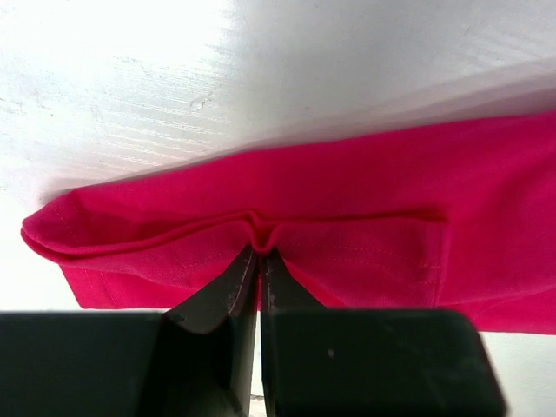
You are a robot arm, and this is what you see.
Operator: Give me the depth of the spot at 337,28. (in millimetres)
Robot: 90 mm
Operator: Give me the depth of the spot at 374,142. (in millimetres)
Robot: 114 mm
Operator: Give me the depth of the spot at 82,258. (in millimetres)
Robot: 155 mm
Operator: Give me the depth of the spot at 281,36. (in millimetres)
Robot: 93 mm
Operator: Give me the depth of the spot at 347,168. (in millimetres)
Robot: 121 mm
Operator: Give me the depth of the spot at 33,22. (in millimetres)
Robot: 94 mm
